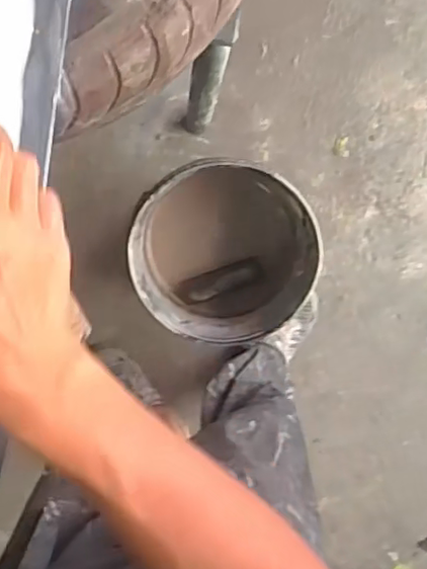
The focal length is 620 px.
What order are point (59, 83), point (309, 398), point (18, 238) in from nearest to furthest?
point (18, 238), point (59, 83), point (309, 398)

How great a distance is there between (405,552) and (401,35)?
45.33 inches

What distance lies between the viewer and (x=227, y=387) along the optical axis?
3.934ft

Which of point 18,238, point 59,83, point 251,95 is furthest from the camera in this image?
point 251,95

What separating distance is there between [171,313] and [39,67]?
0.73 meters

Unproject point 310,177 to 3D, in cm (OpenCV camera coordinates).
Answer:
(21.1, -23.4, 132.9)

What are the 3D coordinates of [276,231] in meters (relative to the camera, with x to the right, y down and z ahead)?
(0.132, -0.112, 1.267)

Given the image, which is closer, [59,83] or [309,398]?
[59,83]

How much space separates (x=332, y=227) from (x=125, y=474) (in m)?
1.09

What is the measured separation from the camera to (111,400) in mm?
346

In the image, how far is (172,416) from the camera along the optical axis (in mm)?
1403

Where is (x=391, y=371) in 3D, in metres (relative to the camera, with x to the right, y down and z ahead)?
(0.412, 0.197, 1.434)

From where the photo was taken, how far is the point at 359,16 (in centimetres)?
123.6

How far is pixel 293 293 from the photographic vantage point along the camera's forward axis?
107.6 centimetres

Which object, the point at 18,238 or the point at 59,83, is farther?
the point at 59,83

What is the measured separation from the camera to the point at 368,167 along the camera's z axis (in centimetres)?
131.7

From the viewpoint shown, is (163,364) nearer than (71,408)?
No

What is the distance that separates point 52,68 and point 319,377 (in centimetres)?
113.6

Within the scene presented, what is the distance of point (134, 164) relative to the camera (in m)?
1.31

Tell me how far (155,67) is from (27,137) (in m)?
0.11

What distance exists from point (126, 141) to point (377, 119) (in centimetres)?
53.2

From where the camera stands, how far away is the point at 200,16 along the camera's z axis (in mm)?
428

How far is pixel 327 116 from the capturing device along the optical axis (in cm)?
128.9
